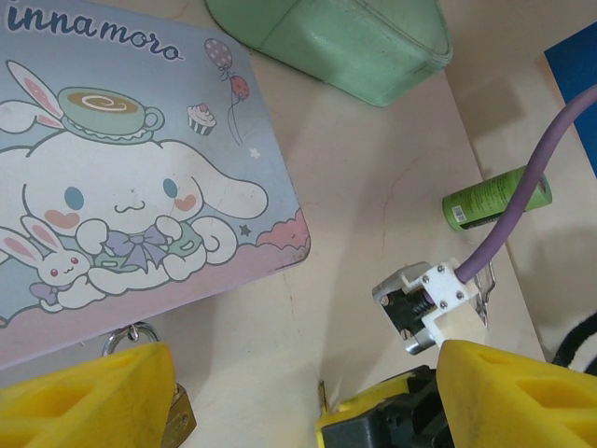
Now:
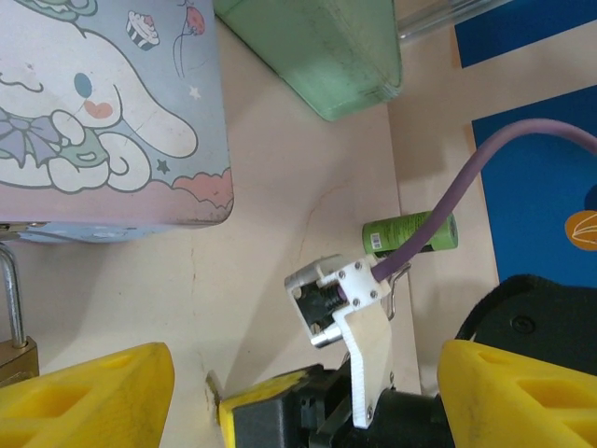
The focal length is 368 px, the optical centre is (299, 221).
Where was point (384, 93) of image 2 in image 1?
[434, 65]
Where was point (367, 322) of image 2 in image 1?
[457, 323]
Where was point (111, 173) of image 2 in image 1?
[207, 252]
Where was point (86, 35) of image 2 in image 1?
[162, 145]
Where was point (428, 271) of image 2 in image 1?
[526, 228]
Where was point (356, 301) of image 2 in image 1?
[443, 303]
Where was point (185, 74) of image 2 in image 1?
[243, 140]
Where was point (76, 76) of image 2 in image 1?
[164, 182]
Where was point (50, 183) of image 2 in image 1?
[168, 278]
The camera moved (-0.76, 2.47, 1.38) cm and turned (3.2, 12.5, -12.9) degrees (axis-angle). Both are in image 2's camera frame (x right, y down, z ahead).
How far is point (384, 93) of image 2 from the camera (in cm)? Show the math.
Same point in image 1: (434, 65)
Lens distortion: small
With the camera's turn undone = (434, 65) rotated by (-3.2, -12.5, 12.9) degrees = (373, 120)
Disparity in y = 120 - 93 = 27 px
Pixels from centre = 120 - 221 = -101 px
Depth = (focal length * move down - pixels from centre * move ahead) / disparity = (368 * 2.47 - (-101) * 1.38) / 27 = (908.96 - (-139.38)) / 27 = 1048.34 / 27 = 38.8 cm
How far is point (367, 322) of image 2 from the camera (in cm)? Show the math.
Same point in image 1: (457, 323)
Lens distortion: small
With the camera's turn undone = (457, 323) rotated by (-3.2, -12.5, 12.9) degrees = (344, 362)
Disparity in y = 362 - 322 = 40 px
Pixels from centre = 362 - 221 = 141 px
Depth = (focal length * move down - pixels from centre * move ahead) / disparity = (368 * 2.47 - 141 * 1.38) / 40 = (908.96 - 194.58) / 40 = 714.38 / 40 = 17.9 cm
